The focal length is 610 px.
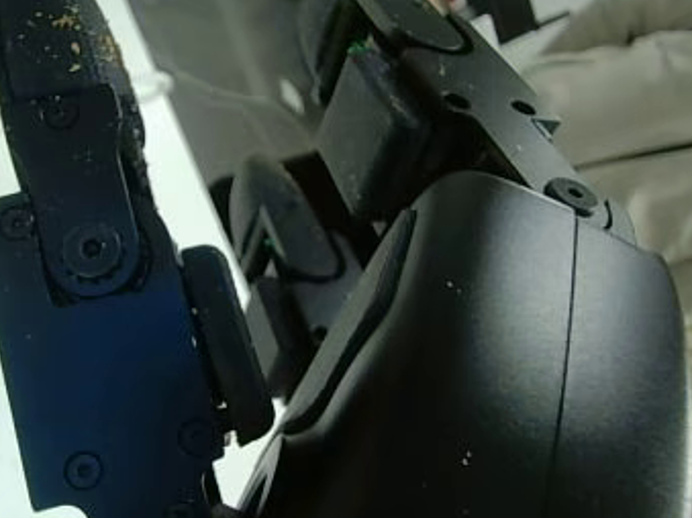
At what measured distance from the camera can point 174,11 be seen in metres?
2.118

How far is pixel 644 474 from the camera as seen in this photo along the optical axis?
0.209ft

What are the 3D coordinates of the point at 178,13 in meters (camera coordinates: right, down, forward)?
(-0.580, -0.849, 2.138)

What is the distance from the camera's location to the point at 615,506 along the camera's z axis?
0.061 meters

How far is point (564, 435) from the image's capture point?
6.4cm

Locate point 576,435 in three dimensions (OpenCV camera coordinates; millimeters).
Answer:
(23, 18, 64)

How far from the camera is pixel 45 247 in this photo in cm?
7.1

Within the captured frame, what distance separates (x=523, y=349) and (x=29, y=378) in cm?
5.6

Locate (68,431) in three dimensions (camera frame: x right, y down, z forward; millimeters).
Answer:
(-33, 20, 67)

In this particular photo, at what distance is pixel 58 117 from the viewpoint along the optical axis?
0.076 metres

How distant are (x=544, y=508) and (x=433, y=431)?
0.040ft

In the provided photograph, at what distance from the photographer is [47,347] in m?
0.069

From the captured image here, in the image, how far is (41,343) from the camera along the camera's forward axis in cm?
6.9

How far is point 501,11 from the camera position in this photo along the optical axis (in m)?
2.581
